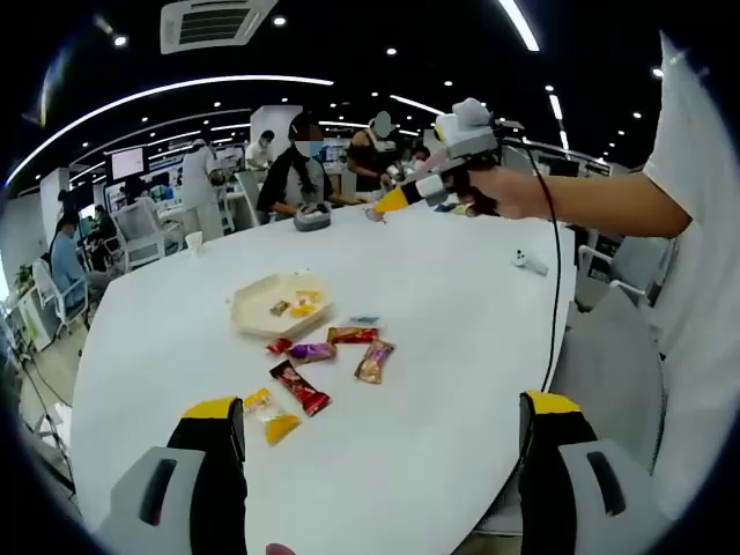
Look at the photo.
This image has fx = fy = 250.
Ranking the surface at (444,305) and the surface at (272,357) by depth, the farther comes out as the surface at (444,305).
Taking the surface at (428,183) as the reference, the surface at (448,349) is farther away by 100 mm.
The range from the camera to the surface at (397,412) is 241 mm.
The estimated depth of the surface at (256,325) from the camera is 337 mm.
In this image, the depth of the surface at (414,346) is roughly 331 mm.
